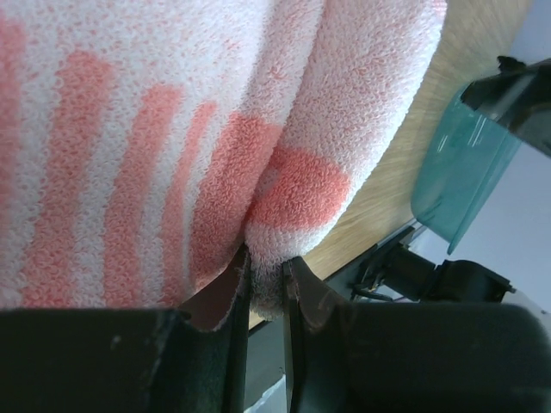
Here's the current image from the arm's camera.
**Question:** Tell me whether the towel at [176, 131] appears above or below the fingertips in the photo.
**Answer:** above

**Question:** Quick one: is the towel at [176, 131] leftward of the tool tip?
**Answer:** yes

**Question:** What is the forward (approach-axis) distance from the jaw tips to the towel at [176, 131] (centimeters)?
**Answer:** 0.7

